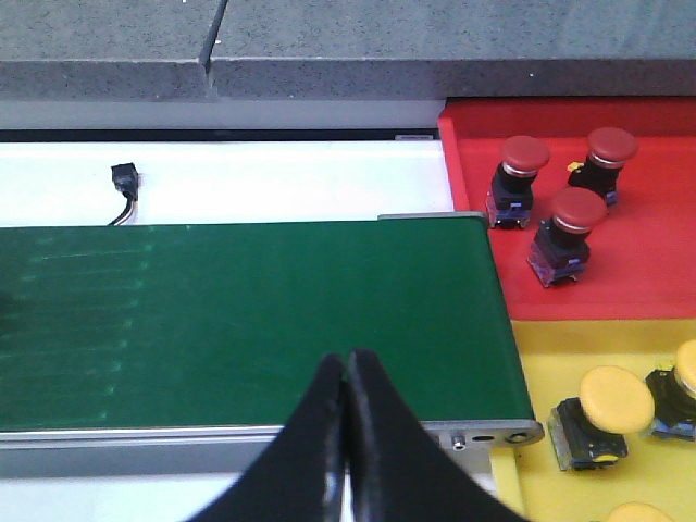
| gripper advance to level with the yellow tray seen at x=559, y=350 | 9.4 in |
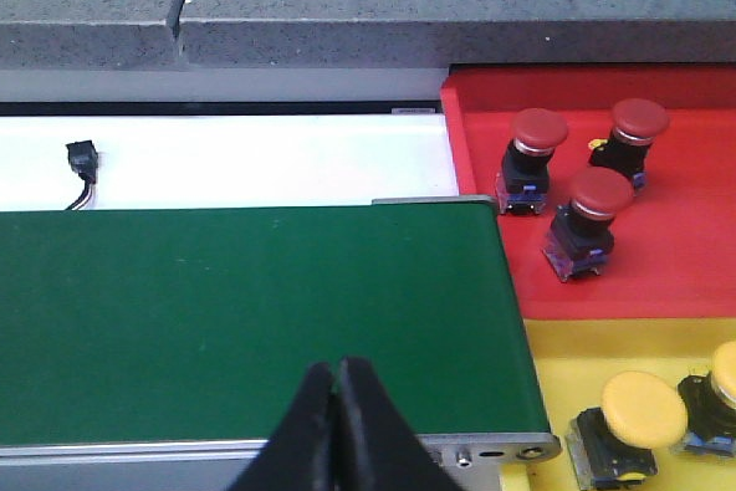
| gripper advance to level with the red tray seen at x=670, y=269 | 11.7 in |
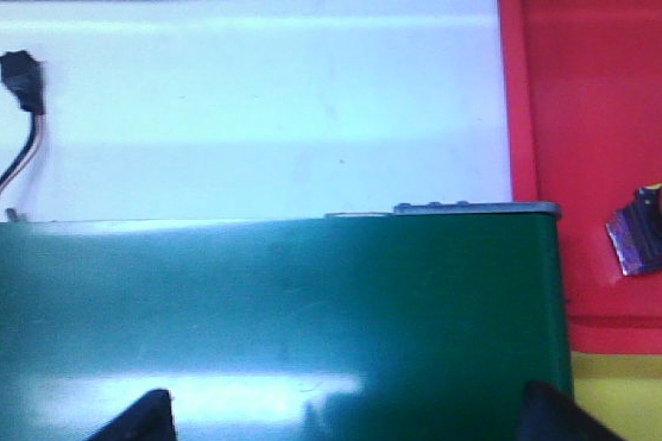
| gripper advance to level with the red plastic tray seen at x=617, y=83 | 11.4 in |
